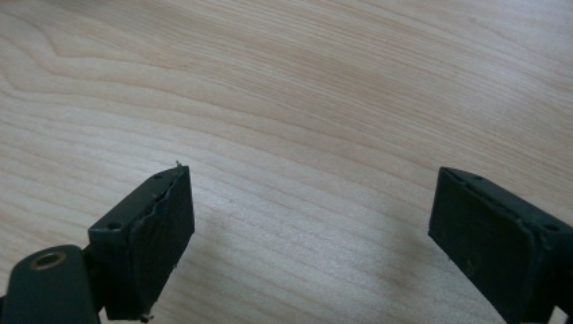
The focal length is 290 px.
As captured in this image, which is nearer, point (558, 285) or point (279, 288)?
point (558, 285)

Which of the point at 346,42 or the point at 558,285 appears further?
the point at 346,42

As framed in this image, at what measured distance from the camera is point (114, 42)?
0.495 ft

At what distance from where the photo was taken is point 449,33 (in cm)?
15.5

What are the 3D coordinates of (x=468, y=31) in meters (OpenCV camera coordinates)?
(0.097, -0.069, 0.155)

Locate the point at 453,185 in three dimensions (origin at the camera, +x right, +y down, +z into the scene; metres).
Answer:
(0.046, 0.007, 0.080)

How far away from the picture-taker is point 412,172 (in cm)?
12.1

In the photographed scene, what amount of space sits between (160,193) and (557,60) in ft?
0.628

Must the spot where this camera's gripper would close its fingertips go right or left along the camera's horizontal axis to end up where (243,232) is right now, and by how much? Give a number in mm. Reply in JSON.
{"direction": "left", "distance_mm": 25}

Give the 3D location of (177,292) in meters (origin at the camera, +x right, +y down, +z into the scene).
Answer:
(-0.038, 0.046, 0.102)

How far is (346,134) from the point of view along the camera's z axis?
0.128 meters

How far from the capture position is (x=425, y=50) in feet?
0.489

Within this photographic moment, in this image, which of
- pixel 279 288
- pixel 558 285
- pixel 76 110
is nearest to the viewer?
pixel 558 285

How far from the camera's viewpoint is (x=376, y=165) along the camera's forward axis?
12.2 cm

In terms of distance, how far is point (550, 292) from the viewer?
59mm

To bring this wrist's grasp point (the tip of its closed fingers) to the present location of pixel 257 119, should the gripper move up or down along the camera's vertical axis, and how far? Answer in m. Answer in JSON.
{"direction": "up", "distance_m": 0.025}

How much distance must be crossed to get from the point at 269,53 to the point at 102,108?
0.083m

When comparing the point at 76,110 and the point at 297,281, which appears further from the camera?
the point at 76,110

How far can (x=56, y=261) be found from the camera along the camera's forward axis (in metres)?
0.058

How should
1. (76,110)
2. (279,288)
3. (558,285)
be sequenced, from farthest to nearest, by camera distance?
(76,110) > (279,288) > (558,285)

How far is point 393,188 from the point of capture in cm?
11.8

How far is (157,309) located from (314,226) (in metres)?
0.062

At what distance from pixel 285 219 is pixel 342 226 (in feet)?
0.072

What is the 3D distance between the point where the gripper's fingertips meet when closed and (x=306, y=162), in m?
0.012

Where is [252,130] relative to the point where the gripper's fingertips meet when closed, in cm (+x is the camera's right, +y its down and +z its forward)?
(-2.4, -2.0, 1.7)

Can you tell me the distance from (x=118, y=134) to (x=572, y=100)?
0.679ft

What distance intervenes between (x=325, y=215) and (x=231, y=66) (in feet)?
0.278
